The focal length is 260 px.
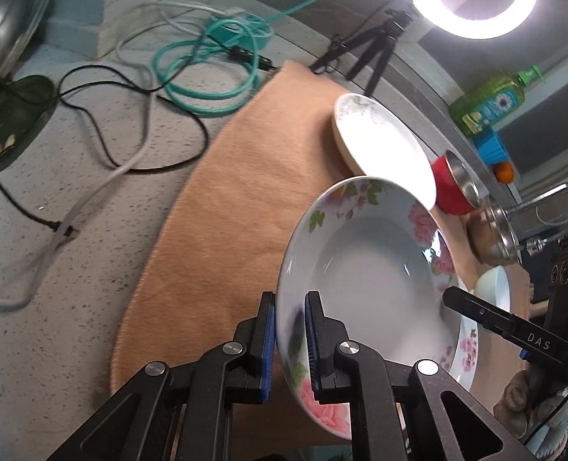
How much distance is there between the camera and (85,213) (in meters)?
0.165

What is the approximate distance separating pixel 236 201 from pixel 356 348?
150 millimetres

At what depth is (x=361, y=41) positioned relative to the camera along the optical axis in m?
0.293

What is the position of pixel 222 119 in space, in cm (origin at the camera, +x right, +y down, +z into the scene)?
(-6.9, -12.5, 26.1)

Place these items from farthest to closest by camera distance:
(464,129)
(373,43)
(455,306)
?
(464,129), (373,43), (455,306)

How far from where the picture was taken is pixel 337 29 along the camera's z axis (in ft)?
1.209

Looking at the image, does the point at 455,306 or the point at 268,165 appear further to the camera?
the point at 268,165

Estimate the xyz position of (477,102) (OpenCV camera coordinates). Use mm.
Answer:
(428, -288, 392)

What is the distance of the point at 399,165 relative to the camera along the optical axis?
322 millimetres

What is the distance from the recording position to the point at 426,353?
0.161m

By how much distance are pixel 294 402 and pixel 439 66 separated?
70.3 centimetres

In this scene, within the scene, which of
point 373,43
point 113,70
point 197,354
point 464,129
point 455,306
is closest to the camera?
point 197,354

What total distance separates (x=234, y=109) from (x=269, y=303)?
0.240 meters

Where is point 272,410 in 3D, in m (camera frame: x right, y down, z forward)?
(-0.010, 0.132, 0.154)

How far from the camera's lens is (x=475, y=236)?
1.177 ft

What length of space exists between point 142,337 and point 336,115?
0.879 ft

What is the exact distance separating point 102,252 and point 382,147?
34.6 centimetres

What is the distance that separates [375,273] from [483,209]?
33.8cm

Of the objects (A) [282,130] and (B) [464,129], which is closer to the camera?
(A) [282,130]

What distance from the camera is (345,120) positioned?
29.8 cm

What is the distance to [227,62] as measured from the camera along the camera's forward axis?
0.302 metres

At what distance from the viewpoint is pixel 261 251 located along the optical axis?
0.194m
